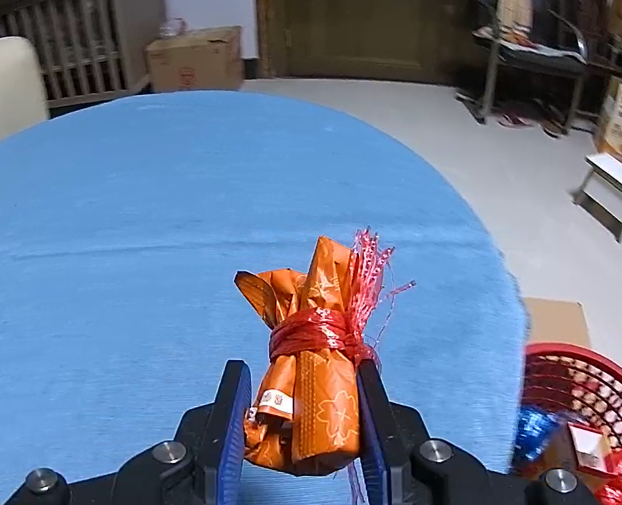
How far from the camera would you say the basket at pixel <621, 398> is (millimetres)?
Around 324mm.
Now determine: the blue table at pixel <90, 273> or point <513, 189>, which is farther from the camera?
Point <513, 189> is further away.
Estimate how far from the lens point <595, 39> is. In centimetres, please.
It's 207.4cm away.
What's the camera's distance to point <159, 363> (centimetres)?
It's 29.1cm away.
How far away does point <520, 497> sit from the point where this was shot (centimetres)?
About 6.6cm.
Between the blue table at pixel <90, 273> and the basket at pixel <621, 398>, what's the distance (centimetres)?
Roughly 53.8cm in a straight line.
